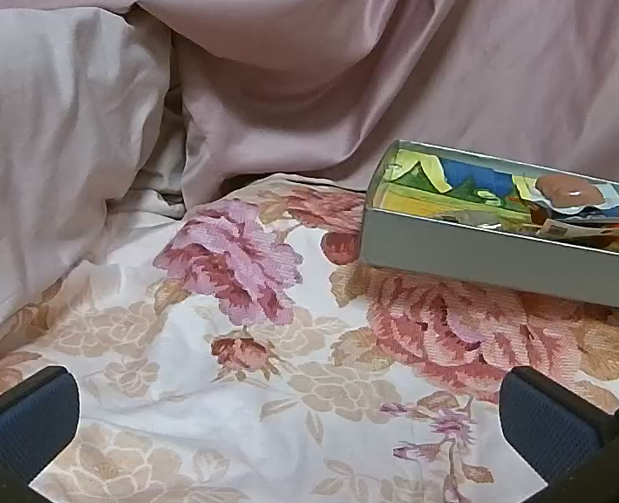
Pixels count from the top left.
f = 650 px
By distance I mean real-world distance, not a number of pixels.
Please compute the straight-line distance between the point at <499, 49> and the point at <489, 196>.
Answer: Roughly 214 mm.
Between the point at <109, 440> and the point at <210, 404>, how far is it?
Answer: Roughly 70 mm.
Depth reading at the point at <509, 468>?
Answer: Roughly 322 mm.
Which of the two, the point at <210, 404> or the point at <157, 95>, is further from the camera?
Answer: The point at <157, 95>.
The point at <499, 49> and the point at <109, 440>: which one is nearer to the camera?
Answer: The point at <109, 440>.
